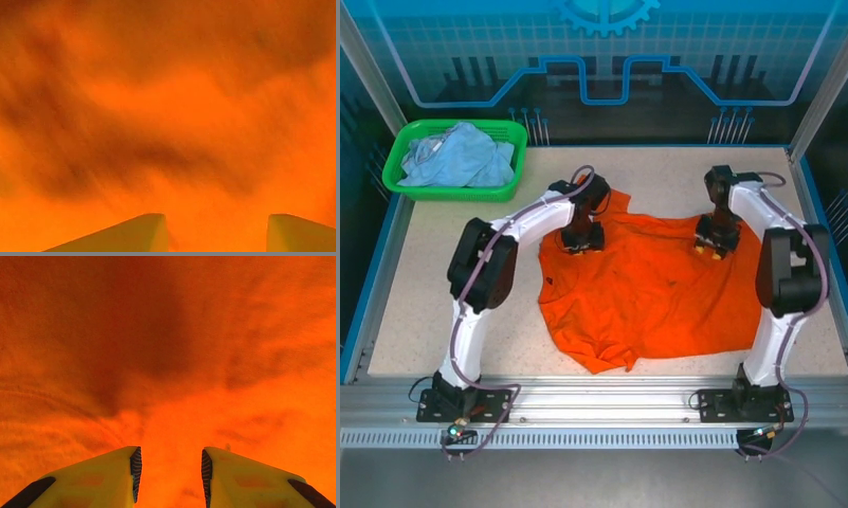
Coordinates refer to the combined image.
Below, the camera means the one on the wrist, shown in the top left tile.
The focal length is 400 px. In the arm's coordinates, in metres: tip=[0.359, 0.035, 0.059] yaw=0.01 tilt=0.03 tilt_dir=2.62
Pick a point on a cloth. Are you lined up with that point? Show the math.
Cloth: pixel (220, 59)
Going straight down, the gripper lands at: (219, 129)
Offset right in the image ≈ 0.000 m
Offset up in the image ≈ 0.025 m
Image right, in the arm's axes = (cos(yaw), sin(yaw)) = (cos(0.01), sin(0.01)) = (1.000, 0.010)
Image up, in the arm's axes = (-sin(yaw), cos(yaw)) = (-0.010, 1.000)
Move = offset right × image right + offset up × image up = 0.000 × (1.000, 0.010) + 0.025 × (-0.010, 1.000) = (0.000, 0.025) m
Goal = tip + move = (0.359, 0.035) + (0.000, 0.025) = (0.359, 0.060) m
Distance to move = √(0.000² + 0.025²) = 0.025 m
Lined up (within 0.02 m)? 0.025 ≥ 0.02, so no
